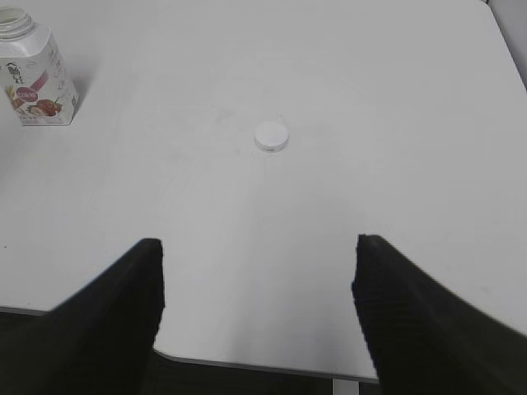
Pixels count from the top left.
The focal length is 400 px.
Input: Give me the depth of the bottle near x=35, y=78. Report lengths in inches. No need to be exact.
Output: 16 in
Input: What is the true 3D distance from the cap near x=271, y=137 to the bottle near x=35, y=78, in inches? No need to be exact.
Output: 10 in
Input: depth of the cap near x=271, y=137
Report lengths in inches. No need to be exact.
Output: 18 in
Input: Before the grasp: does the cap near x=271, y=137 fit within a 3 in grip aperture?
Output: Yes
